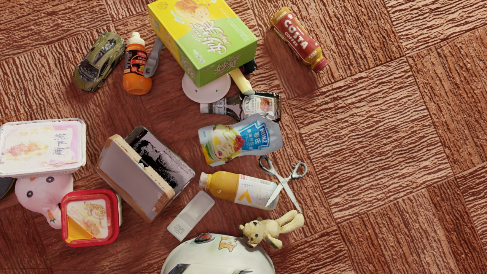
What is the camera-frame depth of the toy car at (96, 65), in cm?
83.1
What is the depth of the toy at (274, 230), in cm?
80.8
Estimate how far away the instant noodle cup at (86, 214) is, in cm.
77.0
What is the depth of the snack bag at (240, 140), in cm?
82.8
